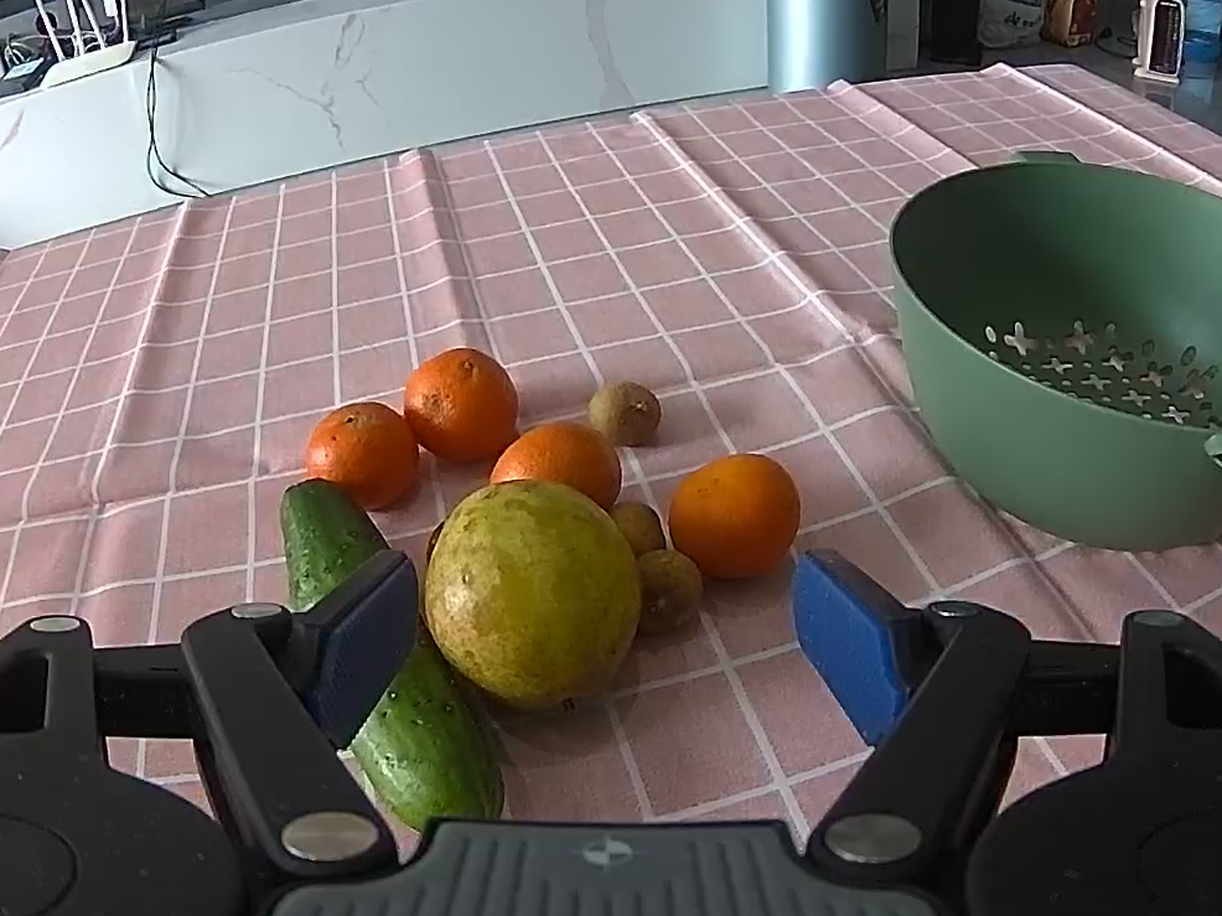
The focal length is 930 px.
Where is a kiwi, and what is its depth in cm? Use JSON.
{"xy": [672, 585], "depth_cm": 28.3}
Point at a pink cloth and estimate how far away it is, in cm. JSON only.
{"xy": [73, 423], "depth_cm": 41.2}
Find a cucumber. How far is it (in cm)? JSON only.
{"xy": [424, 748], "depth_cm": 22.4}
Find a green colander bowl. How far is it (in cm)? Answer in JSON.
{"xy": [1133, 356], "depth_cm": 38.4}
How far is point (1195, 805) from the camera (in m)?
0.056
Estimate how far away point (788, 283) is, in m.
0.467
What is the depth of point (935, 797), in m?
0.065
